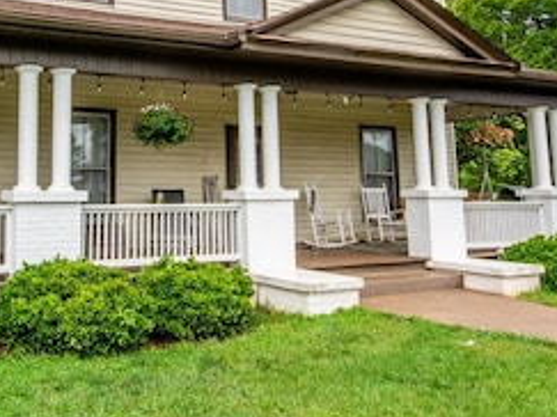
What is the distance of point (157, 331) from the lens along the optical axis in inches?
274

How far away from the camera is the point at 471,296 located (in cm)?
990

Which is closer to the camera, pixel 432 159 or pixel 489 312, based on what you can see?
pixel 489 312

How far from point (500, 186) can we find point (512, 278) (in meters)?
12.1

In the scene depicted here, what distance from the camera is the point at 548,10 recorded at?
1651 cm

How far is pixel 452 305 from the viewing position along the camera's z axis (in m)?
9.18

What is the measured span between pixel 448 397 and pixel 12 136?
256 inches

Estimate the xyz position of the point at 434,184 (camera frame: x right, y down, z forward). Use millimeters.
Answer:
(2435, -480, 11721)

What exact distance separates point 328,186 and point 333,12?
12.9 feet

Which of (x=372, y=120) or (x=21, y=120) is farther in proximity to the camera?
(x=372, y=120)

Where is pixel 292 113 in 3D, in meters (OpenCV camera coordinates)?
(0.20, -1.78, 12.25)

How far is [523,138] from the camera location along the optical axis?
2020 centimetres

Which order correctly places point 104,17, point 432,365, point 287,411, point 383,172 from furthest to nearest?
1. point 383,172
2. point 104,17
3. point 432,365
4. point 287,411

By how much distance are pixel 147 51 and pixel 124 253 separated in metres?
2.59

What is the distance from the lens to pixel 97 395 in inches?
199

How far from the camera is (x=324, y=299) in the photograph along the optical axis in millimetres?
8256

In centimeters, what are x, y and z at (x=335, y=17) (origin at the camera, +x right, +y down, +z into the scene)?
(81, -284, 974)

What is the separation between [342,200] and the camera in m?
13.0

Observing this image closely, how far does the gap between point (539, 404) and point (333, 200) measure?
7.70 m

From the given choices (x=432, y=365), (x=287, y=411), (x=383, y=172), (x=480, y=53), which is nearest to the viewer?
(x=287, y=411)

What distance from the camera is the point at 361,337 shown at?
23.5 feet

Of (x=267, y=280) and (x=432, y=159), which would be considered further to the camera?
(x=432, y=159)

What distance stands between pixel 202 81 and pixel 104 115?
2.12 meters
